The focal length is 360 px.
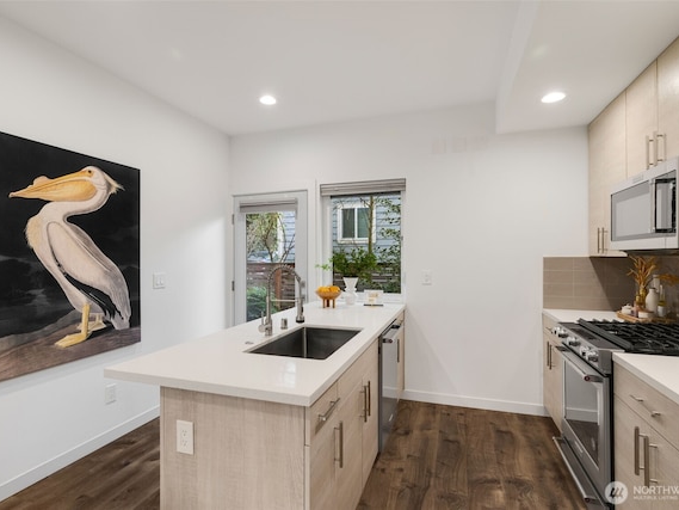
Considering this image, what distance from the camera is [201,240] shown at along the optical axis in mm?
3446

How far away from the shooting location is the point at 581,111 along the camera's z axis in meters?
2.62

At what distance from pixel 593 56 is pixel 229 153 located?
3.18 meters

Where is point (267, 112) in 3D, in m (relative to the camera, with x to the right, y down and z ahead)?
(-0.65, -1.29, 3.27)

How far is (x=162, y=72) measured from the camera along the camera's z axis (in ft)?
8.35

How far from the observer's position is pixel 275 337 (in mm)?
1942

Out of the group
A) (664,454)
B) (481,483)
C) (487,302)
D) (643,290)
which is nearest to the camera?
(664,454)

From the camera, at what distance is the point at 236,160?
3.85 metres

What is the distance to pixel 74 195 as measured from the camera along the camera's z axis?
7.41 ft

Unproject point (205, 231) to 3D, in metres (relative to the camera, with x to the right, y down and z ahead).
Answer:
(-1.31, -0.23, 3.51)

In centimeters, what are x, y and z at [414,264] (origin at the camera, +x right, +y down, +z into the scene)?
(67, 9, 326)

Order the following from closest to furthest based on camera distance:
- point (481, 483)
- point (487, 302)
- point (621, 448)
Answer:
point (621, 448)
point (481, 483)
point (487, 302)

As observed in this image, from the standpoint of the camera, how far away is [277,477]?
3.94ft

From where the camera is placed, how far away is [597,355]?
1.71 meters

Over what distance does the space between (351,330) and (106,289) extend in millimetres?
1705

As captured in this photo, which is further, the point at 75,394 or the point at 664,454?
the point at 75,394

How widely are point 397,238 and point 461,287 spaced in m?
0.73

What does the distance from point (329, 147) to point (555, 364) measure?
2610 mm

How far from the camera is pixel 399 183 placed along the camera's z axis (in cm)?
334

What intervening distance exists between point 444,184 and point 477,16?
4.60 ft

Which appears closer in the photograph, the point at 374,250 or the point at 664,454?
the point at 664,454

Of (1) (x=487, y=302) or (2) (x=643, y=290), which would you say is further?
(1) (x=487, y=302)

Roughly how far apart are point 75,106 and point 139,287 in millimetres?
1281
